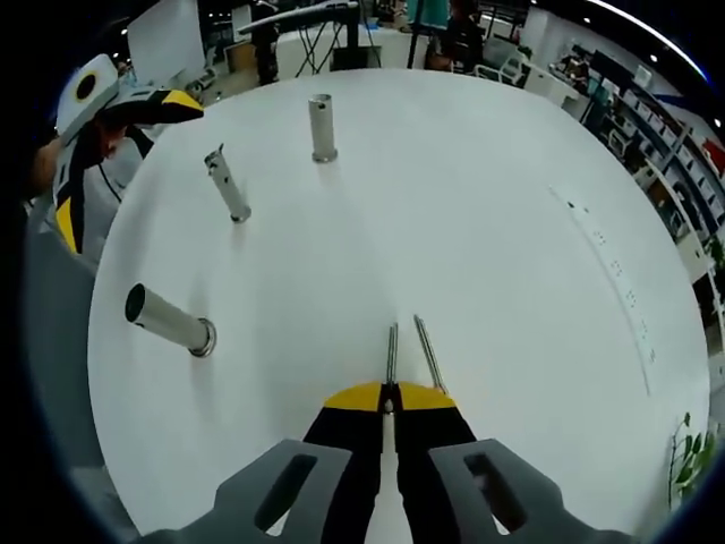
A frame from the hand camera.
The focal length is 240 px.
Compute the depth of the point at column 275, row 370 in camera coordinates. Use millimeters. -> 121 millimeters.
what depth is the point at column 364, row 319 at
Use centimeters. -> 13.9 centimeters.
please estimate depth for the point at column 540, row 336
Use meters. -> 0.139 meters.
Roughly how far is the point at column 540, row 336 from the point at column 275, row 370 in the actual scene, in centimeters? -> 17.6 centimeters.
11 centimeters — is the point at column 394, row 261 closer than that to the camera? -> No.
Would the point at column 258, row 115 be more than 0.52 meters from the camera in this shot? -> No.
